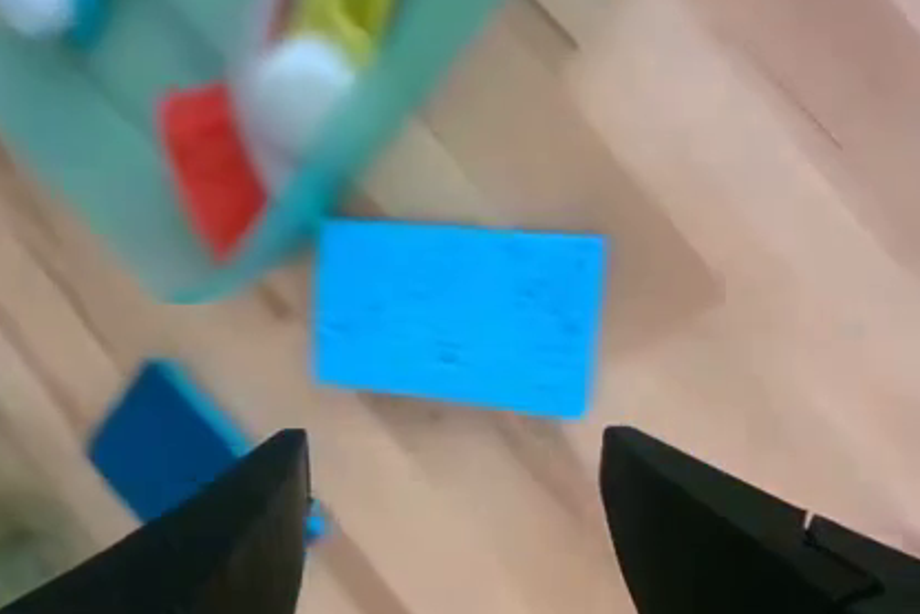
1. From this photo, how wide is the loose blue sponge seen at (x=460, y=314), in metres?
0.062 m.
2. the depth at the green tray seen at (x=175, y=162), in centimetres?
26.0 cm.
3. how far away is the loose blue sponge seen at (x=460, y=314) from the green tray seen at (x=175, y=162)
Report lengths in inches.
4.6 in.
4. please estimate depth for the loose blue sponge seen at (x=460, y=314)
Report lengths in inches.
10.1 in.
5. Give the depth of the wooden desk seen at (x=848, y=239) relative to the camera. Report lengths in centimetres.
22.4 cm.
